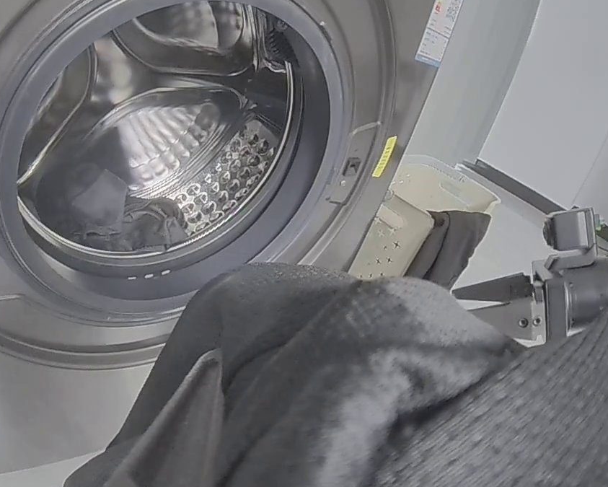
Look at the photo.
the spot at pixel (84,376) depth value = 345 millimetres
range to the spot at pixel (368,199) = 484 millimetres
depth to the spot at pixel (177,129) = 571 millimetres
distance between the spot at pixel (84,376) and the spot at pixel (491,143) = 2601 millimetres
the spot at pixel (278,180) distance to camera = 437 millimetres
front-most of the spot at pixel (347,89), the spot at pixel (491,143) = the spot at pixel (347,89)
measured depth of the spot at pixel (29,446) = 362 millimetres
